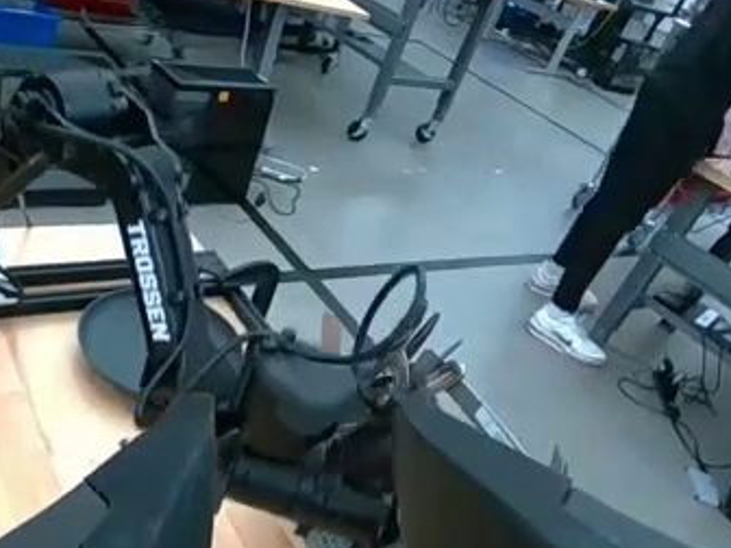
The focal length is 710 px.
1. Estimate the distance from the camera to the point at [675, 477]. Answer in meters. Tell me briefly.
I'd estimate 2.48 m.
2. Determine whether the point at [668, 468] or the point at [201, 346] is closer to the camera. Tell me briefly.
Closer: the point at [201, 346]
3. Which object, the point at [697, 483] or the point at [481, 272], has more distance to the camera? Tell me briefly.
Looks like the point at [481, 272].
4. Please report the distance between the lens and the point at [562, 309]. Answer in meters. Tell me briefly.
It's about 3.10 m away.
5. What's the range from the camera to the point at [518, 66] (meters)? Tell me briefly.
Its depth is about 6.80 m.
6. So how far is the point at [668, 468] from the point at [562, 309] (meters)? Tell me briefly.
They're about 0.80 m apart.
